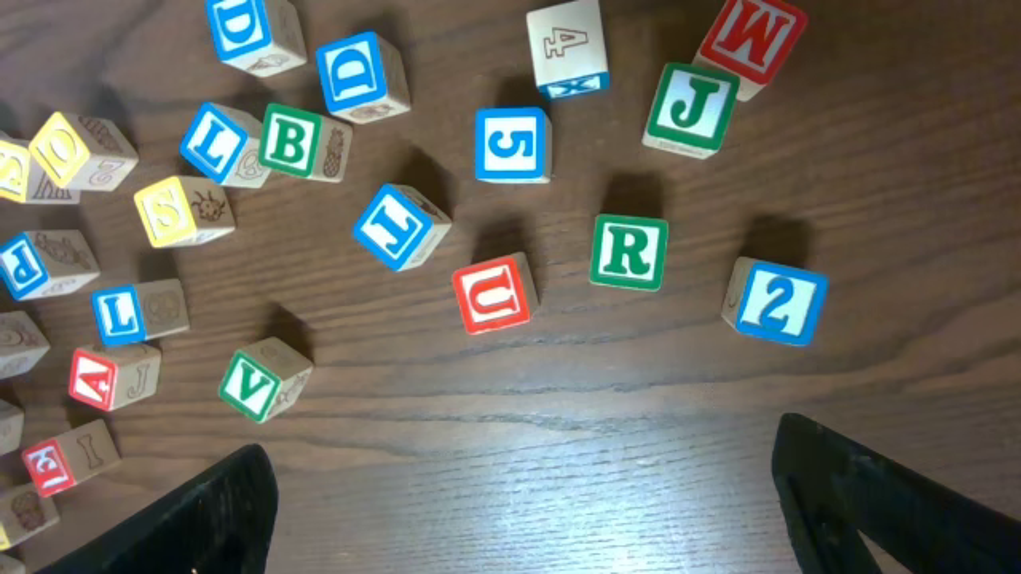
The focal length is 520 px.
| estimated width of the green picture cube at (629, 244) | 0.030 meters. |
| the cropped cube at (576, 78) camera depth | 0.215 meters. |
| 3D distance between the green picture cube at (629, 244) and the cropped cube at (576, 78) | 0.072 meters. |
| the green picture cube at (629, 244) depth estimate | 0.217 meters. |
